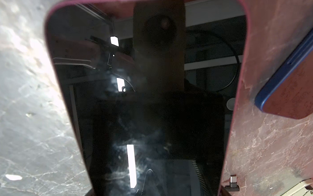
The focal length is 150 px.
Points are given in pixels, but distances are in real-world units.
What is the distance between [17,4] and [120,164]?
7.2 centimetres

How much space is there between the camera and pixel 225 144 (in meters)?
0.072

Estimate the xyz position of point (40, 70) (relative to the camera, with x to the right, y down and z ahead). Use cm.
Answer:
(-5.1, -1.1, 6.6)

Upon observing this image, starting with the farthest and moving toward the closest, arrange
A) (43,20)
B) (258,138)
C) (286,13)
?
(258,138), (286,13), (43,20)

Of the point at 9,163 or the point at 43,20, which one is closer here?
the point at 43,20

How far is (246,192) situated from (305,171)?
12.7cm

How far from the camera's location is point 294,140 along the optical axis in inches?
7.12

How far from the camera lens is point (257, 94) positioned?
0.368 feet

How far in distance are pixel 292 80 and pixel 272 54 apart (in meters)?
0.025

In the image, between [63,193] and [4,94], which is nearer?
[4,94]

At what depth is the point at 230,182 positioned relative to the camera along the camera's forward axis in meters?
0.198

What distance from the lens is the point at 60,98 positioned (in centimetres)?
7.6

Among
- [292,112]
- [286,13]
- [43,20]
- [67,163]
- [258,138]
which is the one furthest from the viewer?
[258,138]

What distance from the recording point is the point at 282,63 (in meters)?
0.101

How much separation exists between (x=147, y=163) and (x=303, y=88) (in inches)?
4.77

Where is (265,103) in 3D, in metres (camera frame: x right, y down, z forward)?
(0.079, 0.004, 0.108)

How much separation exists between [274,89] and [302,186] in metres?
0.377

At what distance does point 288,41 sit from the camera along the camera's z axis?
92 millimetres

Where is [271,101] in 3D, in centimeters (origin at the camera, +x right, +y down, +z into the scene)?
(8.3, 0.3, 10.8)

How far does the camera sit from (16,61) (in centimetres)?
6.2

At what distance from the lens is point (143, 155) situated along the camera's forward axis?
0.074 meters

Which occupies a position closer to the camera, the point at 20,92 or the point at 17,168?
the point at 20,92

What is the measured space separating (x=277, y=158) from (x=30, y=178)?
0.903ft
